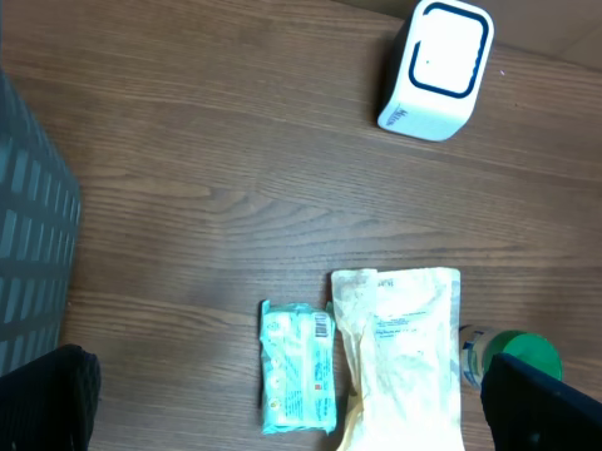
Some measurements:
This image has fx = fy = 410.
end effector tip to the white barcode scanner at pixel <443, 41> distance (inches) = 17
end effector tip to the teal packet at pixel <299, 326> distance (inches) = 12
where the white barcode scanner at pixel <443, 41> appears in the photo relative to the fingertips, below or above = above
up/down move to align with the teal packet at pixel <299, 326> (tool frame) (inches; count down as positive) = 8
